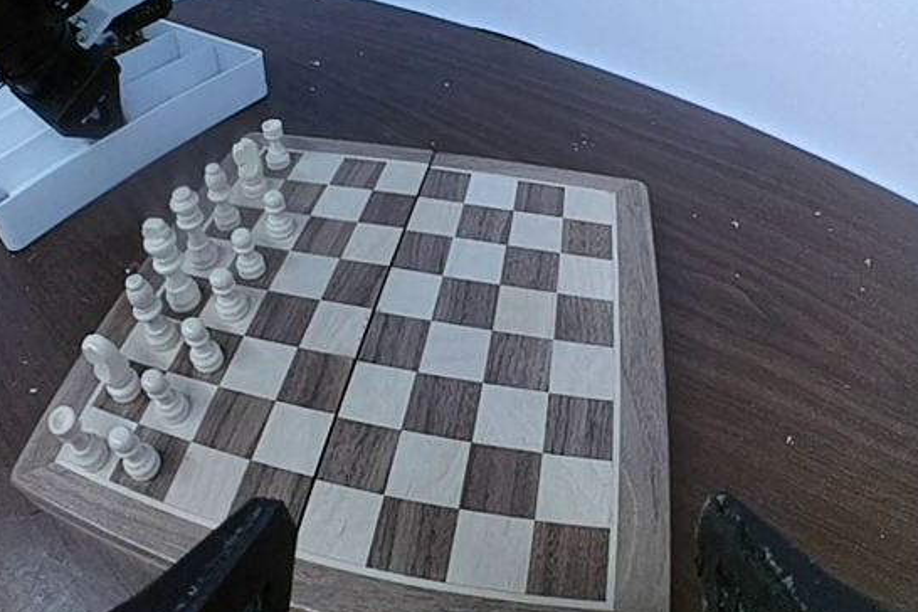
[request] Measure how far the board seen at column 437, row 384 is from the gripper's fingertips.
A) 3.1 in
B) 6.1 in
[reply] B)
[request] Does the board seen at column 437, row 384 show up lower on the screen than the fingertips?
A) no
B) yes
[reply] A)
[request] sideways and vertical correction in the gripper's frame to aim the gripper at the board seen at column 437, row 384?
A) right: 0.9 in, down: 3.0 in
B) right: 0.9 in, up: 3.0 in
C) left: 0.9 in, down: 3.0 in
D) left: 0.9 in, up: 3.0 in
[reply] C)
